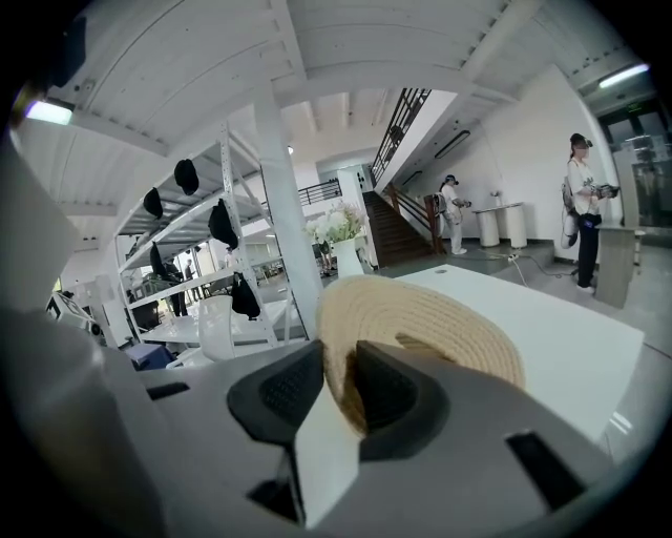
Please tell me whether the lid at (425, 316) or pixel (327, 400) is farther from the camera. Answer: Pixel (327, 400)
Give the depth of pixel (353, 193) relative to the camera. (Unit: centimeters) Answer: 328.7 cm
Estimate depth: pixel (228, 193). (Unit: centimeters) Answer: 73.4 cm
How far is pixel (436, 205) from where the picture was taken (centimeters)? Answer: 289.1 cm
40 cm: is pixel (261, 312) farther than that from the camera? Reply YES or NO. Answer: YES
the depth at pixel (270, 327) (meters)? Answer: 0.850 m
